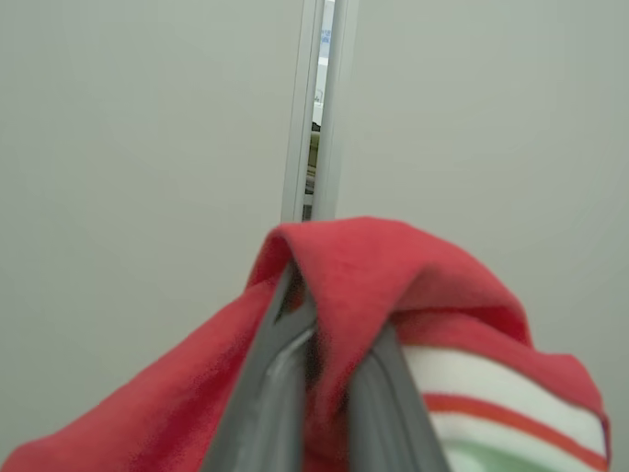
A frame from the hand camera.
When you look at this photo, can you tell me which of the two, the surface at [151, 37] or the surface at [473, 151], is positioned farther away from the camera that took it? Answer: Looks like the surface at [473, 151].
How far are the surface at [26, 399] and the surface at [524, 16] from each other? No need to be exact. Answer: Close to 36in.
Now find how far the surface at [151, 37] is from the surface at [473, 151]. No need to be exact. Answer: I'd say 20in.
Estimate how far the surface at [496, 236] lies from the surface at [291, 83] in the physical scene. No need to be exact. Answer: It's about 16in.
